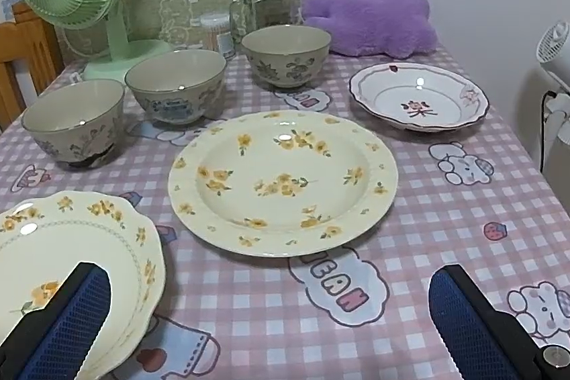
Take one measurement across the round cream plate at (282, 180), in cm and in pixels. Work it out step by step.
Actual size ≈ 19.9 cm
Opposite edges: (167, 184), (398, 184)
Apparent size = 398 − 167 = 231 px
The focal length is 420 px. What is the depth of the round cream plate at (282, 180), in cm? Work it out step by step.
Distance from the camera = focal length × actual size / apparent size = 420 × 19.9 / 231 = 36.2 cm
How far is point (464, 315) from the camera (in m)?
0.091
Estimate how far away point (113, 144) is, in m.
0.470
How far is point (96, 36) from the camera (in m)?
0.751
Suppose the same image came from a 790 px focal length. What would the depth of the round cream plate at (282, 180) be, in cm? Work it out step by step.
Distance from the camera = focal length × actual size / apparent size = 790 × 19.9 / 231 = 68.1 cm
